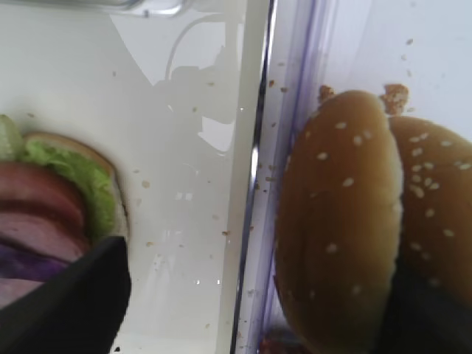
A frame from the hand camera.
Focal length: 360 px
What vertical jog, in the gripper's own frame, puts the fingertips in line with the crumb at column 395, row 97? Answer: It's 4.3 centimeters up in the gripper's frame.
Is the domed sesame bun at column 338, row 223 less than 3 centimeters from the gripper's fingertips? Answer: no
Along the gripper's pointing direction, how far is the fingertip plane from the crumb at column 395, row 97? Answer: 6.4 centimeters or so.
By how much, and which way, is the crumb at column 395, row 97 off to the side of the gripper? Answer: It comes to 7.2 centimeters to the right.
